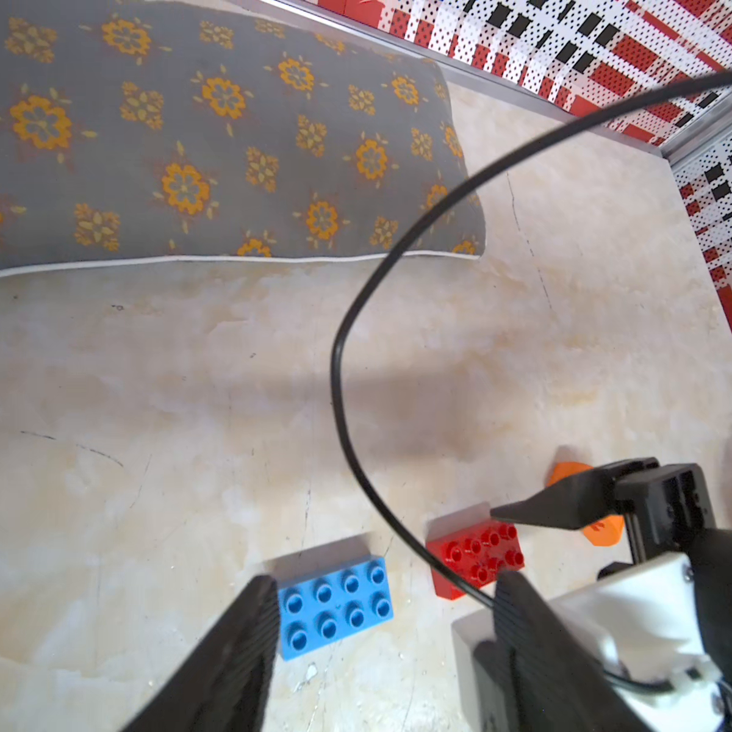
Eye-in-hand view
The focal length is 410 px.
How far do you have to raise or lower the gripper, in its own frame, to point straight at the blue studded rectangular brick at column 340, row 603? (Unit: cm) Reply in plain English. In the tool frame, the vertical correction needed to align with the blue studded rectangular brick at column 340, row 603 is 12.5 cm down.
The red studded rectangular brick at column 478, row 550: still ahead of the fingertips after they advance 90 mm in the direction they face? yes
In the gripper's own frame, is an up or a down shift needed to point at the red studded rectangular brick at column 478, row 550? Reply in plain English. To aim directly at the red studded rectangular brick at column 478, row 550, the end effector must shift, in its own frame, down.
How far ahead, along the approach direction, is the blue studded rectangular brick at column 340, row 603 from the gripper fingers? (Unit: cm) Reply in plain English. For the fingertips to be even with the blue studded rectangular brick at column 340, row 603, the arm must advance 8.3 cm.
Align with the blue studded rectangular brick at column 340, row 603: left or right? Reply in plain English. Relative to the gripper, the blue studded rectangular brick at column 340, row 603 is on the left.
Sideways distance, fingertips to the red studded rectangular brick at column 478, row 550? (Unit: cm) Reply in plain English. With respect to the gripper tips, the lateral displacement of the red studded rectangular brick at column 478, row 550 is 6.2 cm to the right.
